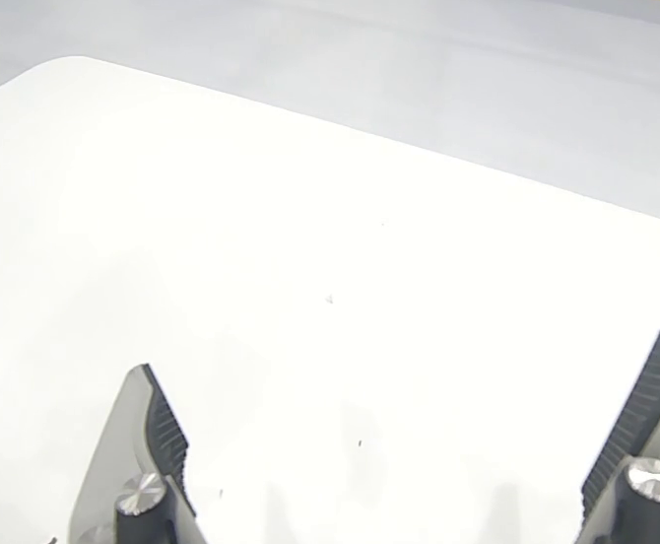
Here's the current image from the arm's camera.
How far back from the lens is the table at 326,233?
The table at 326,233 sits about 36.5cm away.
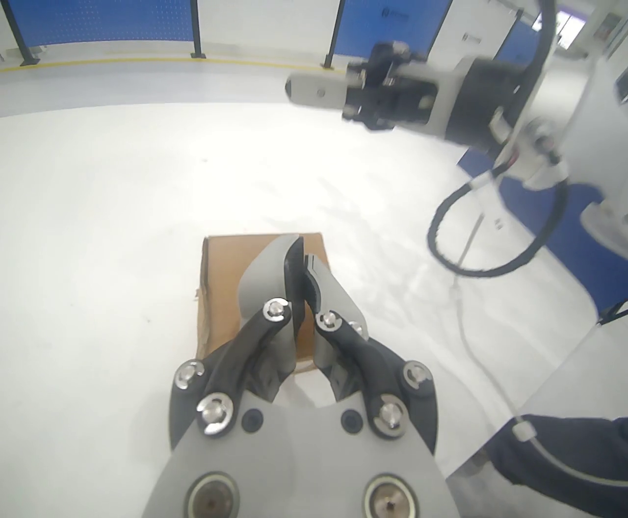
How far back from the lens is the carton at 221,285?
The carton at 221,285 sits about 13.9cm away.
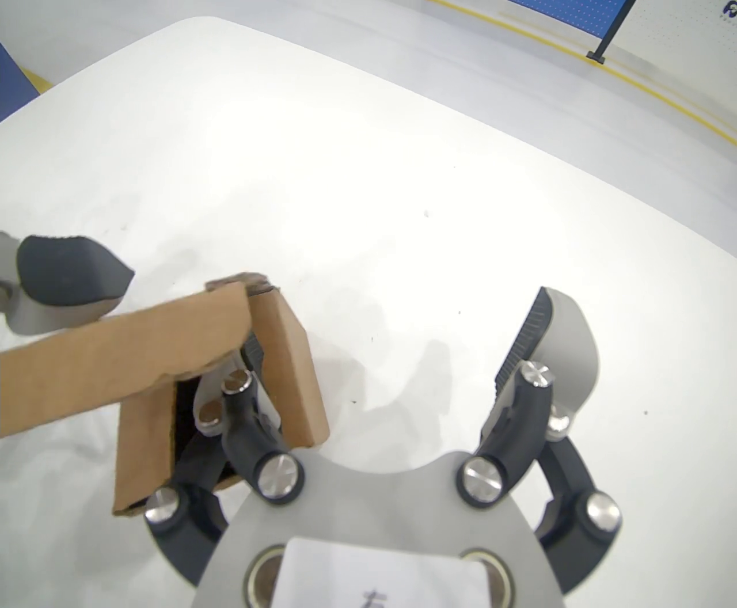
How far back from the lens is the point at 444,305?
The point at 444,305 sits about 23.0cm away.
